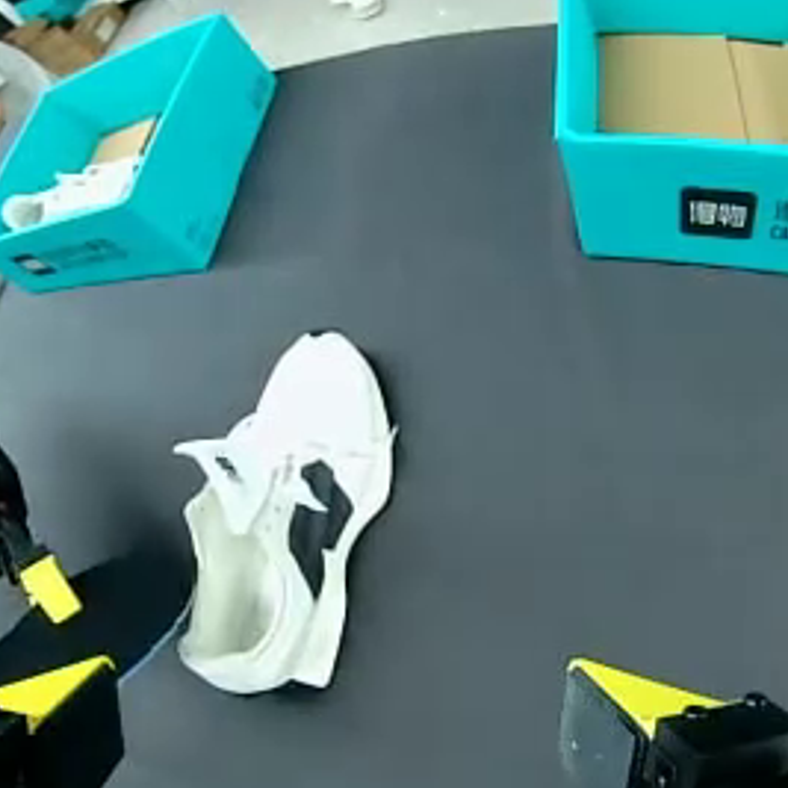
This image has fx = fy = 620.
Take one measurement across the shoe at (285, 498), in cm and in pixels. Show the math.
Real size ≈ 26.9 cm
Edges: (283, 353), (288, 686)
Size in the image = √((288 - 283)² + (686 - 353)²) = 333 px
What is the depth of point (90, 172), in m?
0.677
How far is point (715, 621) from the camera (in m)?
0.353
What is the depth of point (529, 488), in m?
0.438
